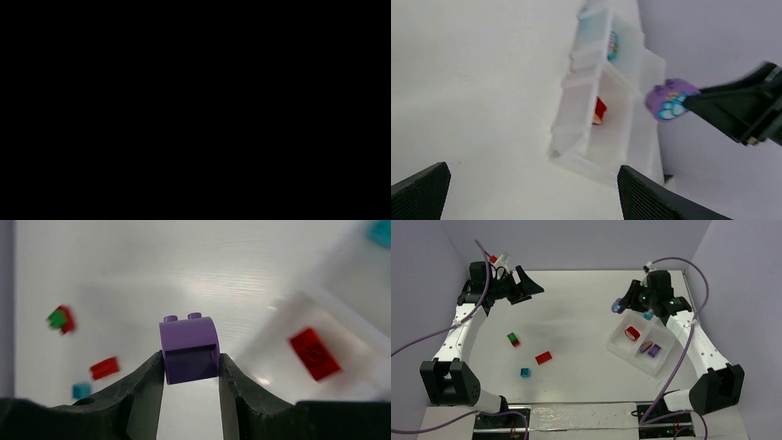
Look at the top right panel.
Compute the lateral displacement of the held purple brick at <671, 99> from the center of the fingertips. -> 16.5 cm to the right.
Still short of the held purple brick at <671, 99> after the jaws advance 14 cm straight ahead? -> Yes.
